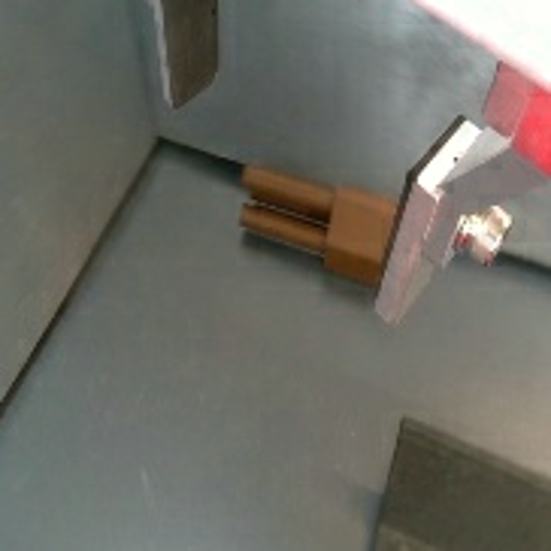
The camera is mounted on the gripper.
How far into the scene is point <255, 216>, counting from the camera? 31.0 centimetres.
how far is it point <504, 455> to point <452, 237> 17.9 centimetres.
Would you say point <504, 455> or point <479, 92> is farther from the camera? Point <479, 92>.
